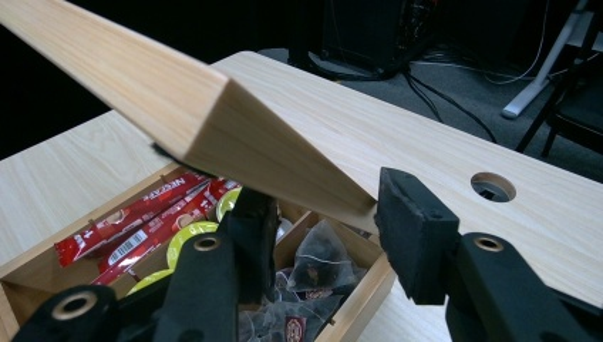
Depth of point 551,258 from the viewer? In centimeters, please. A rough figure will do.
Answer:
30
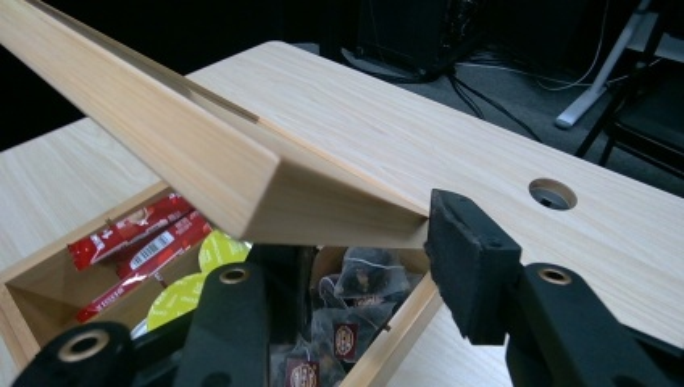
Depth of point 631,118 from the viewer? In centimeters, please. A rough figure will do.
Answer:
86
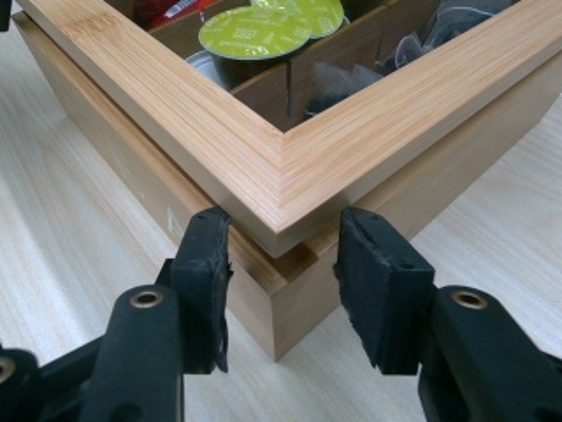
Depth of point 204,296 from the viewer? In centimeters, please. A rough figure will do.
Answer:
7
